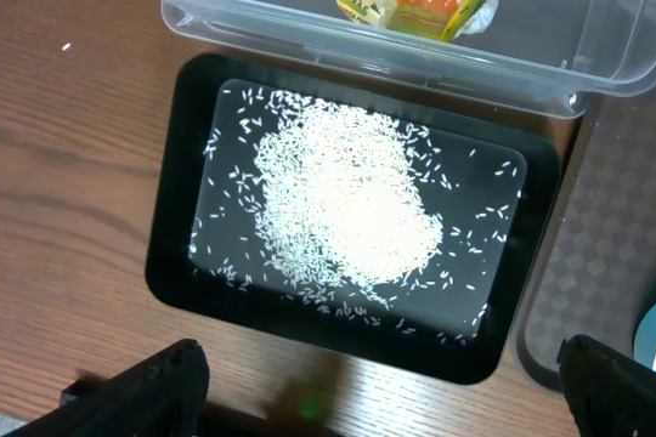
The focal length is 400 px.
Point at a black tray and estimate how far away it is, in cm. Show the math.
Location: (458, 362)
Endpoints: (162, 170), (529, 267)
Size in pixels = sqrt((529 - 162)^2 + (267 - 170)^2) = 380 px
Real size ≈ 28.3 cm
Depth = focal length * real size / size in pixels = 400 * 28.3 / 380 = 29.8 cm
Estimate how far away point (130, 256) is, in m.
0.334
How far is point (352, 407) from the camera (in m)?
0.341
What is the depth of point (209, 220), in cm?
32.1
